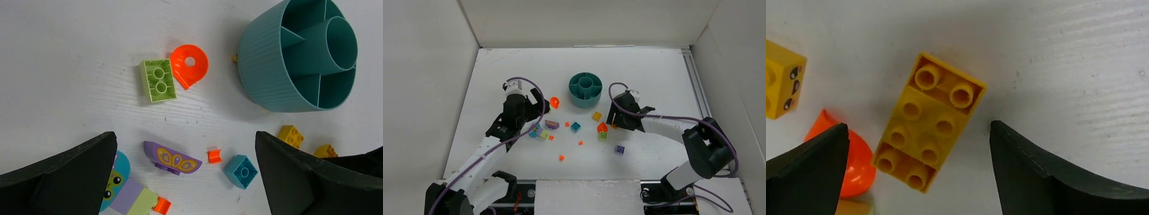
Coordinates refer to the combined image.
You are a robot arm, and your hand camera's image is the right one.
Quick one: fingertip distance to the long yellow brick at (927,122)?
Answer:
It measures 1.4 centimeters.
